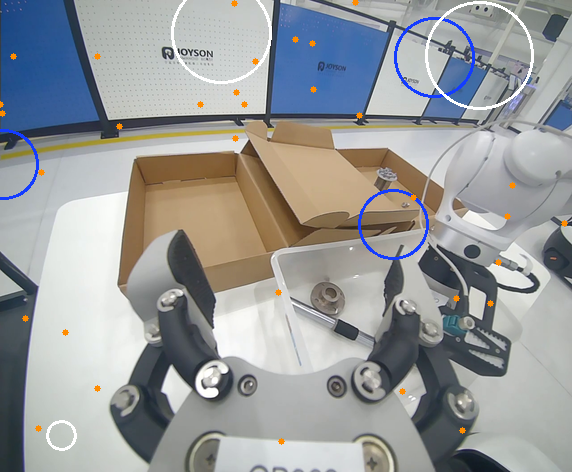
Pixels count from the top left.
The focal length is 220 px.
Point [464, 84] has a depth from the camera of 112.9 inches.
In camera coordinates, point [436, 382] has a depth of 2.7 inches.
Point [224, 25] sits 55.8 inches from the camera.
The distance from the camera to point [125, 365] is 10.4 inches.
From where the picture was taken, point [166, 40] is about 53.5 inches away.
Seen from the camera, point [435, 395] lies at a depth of 2.7 inches.
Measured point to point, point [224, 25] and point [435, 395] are 83.0 inches apart.
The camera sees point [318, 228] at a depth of 13.0 inches.
